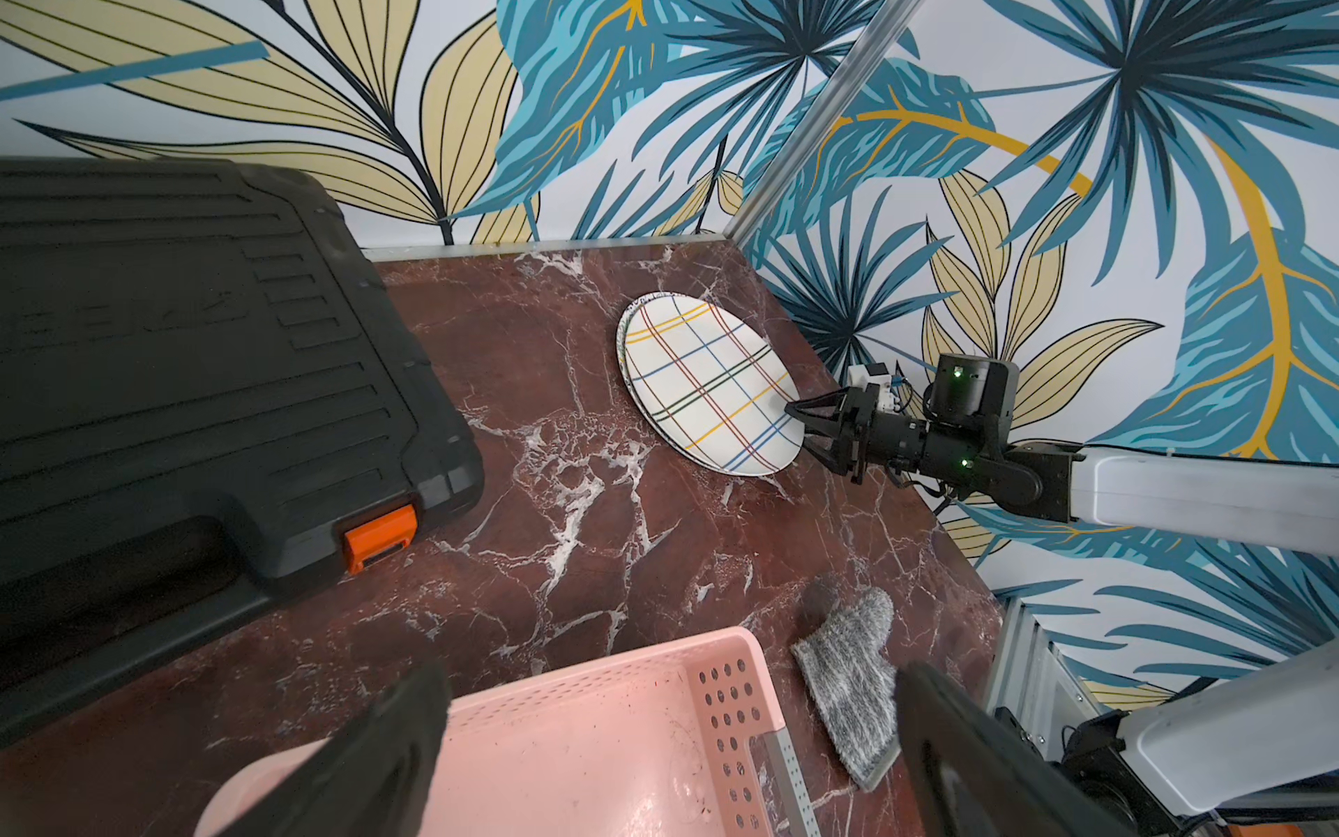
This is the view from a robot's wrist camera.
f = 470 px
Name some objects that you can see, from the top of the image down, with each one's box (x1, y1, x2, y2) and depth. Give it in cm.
- gray cloth: [792, 588, 900, 792]; 43.6 cm
- pink plastic basket: [195, 628, 817, 837]; 35.1 cm

